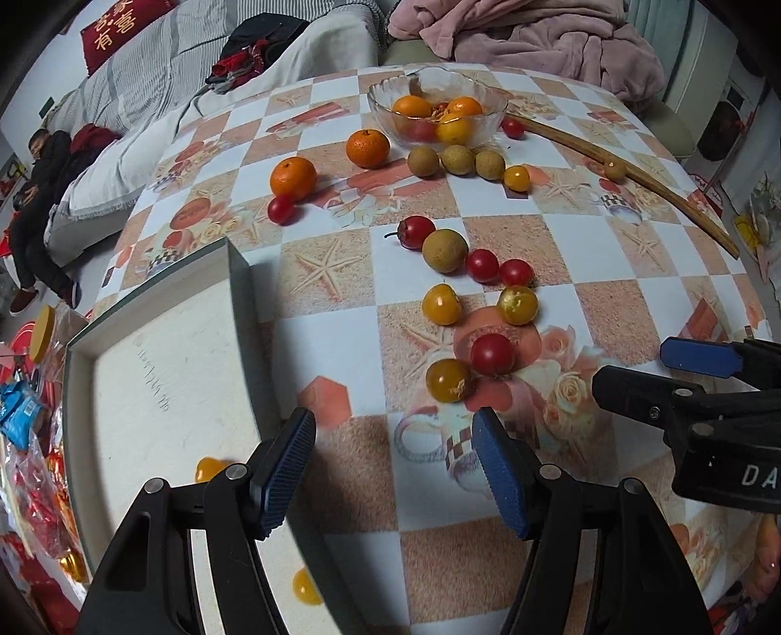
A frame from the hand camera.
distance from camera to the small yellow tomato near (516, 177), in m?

about 0.196 m

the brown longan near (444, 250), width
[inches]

about 1.0 in

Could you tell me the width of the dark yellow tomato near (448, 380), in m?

about 0.025 m

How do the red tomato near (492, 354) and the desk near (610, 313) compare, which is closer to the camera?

the red tomato

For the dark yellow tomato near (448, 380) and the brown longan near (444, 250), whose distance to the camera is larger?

the brown longan

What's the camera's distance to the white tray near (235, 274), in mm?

about 162 mm

